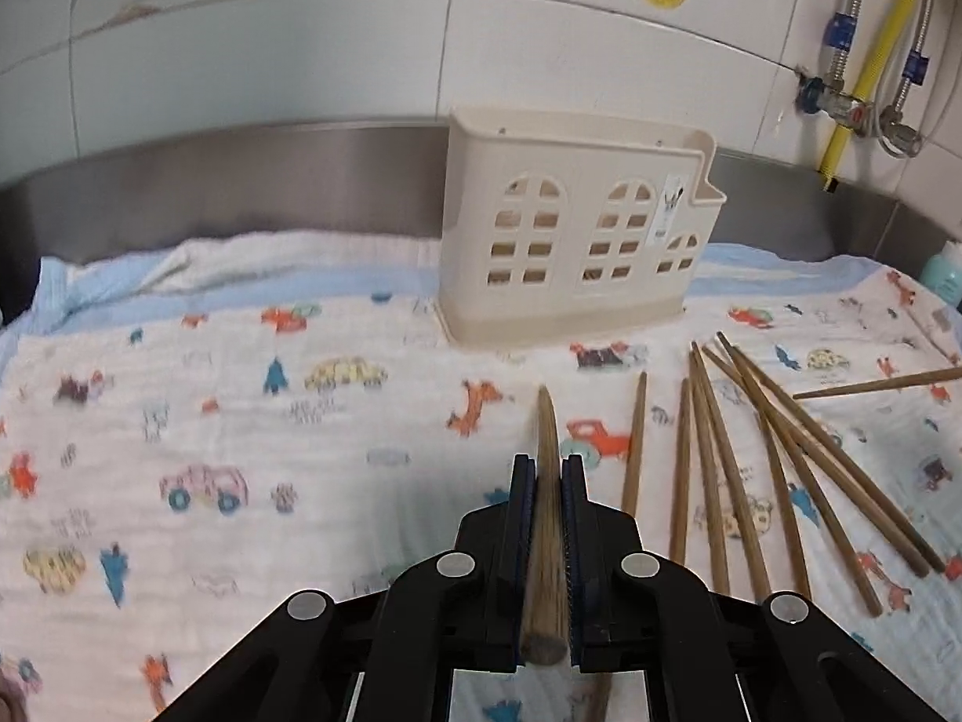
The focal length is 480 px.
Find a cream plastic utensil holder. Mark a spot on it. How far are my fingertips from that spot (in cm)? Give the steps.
Where the fingertips would meet: at (549, 474), depth ≈ 13.1 cm
Cream plastic utensil holder: at (577, 224), depth ≈ 27.7 cm
Forward = object depth - fingertip depth = 27.7 - 13.1 = 14.6 cm
Right of the fingertips ≈ 1.6 cm
Down from the fingertips ≈ -10.7 cm
Total distance = sqrt(forward^2 + right^2 + down^2) = sqrt(14.6^2 + 1.6^2 + (-10.7)^2) = 18.2 cm
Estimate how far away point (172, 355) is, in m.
0.25
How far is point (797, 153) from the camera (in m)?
0.48
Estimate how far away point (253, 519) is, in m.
0.19
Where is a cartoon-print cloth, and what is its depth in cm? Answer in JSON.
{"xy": [194, 447], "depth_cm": 20.7}
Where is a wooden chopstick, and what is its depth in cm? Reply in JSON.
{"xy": [742, 514], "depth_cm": 23.8}
